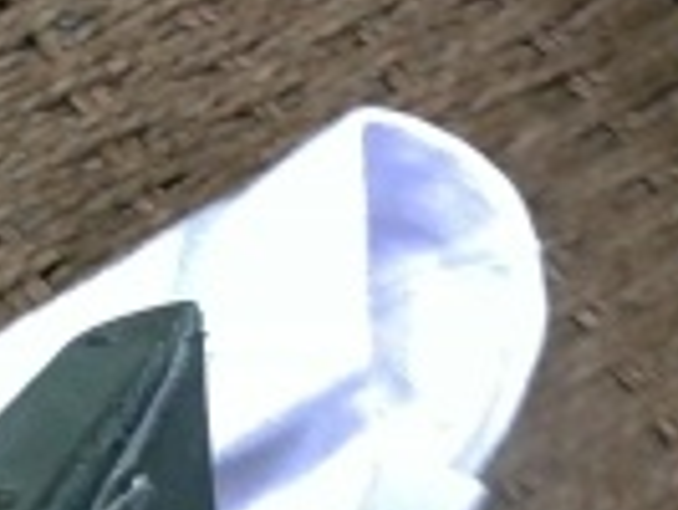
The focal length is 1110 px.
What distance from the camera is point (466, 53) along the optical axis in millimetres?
211

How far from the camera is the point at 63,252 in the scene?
193 mm

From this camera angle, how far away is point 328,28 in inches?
8.29

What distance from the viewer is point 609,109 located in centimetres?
20.8

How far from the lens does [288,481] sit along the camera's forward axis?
172 millimetres

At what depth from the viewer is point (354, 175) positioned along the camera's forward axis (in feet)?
0.496

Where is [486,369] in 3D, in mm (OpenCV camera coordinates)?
(24, 18, 175)

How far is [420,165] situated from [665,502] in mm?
72

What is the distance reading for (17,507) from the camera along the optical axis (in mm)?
70

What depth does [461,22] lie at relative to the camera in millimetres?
213

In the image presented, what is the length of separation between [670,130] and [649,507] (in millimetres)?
72

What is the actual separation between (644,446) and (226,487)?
0.074 metres

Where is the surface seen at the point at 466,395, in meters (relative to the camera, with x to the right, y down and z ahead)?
(0.021, 0.023, 0.176)

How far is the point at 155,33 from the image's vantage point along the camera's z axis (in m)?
0.208

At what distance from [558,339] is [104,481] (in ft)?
0.414

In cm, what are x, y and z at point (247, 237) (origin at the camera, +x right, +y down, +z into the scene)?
(-1.2, -0.2, 15.5)
